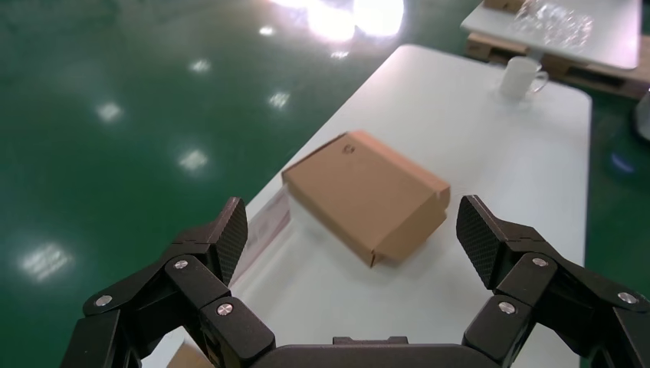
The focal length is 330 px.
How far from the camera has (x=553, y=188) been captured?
0.601 meters

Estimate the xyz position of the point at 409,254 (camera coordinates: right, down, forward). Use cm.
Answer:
(14.7, 11.7, 58.3)

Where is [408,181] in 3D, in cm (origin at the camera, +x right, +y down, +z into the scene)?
(15.3, -1.2, 61.5)

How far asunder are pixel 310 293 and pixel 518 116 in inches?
23.26

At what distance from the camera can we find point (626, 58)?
2.680 feet

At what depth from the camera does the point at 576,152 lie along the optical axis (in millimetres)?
658

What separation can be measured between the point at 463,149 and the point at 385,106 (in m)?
0.201

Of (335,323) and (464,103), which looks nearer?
(335,323)

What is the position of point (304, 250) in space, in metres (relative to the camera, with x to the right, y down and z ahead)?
(-0.038, 0.110, 0.592)

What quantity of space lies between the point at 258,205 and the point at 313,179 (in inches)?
4.86

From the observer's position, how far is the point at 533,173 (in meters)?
0.626

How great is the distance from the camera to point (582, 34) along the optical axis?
0.901 m

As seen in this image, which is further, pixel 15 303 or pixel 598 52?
pixel 598 52

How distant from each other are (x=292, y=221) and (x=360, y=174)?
0.516 feet

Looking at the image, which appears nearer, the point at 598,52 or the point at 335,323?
the point at 335,323

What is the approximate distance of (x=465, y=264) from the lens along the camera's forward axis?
56.9cm

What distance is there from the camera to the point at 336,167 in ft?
2.136

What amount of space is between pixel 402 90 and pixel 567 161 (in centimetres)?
37.6

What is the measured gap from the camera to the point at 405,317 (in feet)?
1.672

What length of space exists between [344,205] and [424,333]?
9.42 inches

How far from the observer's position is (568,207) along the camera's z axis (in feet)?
1.878
